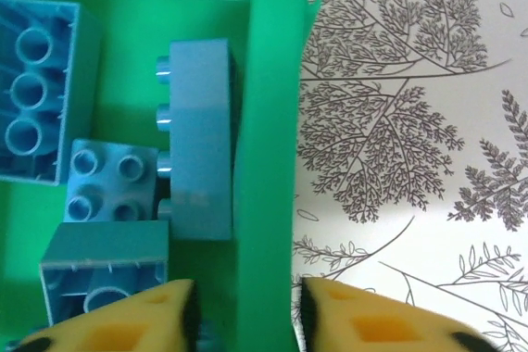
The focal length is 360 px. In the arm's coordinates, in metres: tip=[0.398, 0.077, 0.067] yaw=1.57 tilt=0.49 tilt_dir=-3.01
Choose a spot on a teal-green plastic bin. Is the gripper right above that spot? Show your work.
Teal-green plastic bin: pixel (267, 120)
Where the gripper would land: (250, 294)
Gap right in the image ~ 0.006 m
Gap up in the image ~ 0.041 m
Image right, in the arm's axes = (cos(yaw), sin(yaw)) = (cos(1.57), sin(1.57)) = (0.001, 1.000)
Image up, in the arm's axes = (-sin(yaw), cos(yaw)) = (-1.000, 0.001)
Move = gap right * image right + gap up * image up = 0.006 * (0.001, 1.000) + 0.041 * (-1.000, 0.001) = (-0.041, 0.006) m
Goal = tip + move = (0.398, 0.077) + (-0.041, 0.006) = (0.357, 0.083) m
Distance to move = sqrt((-0.041)**2 + 0.006**2) = 0.041 m
Lined up (within 0.02 m)? 0.041 >= 0.02, so no
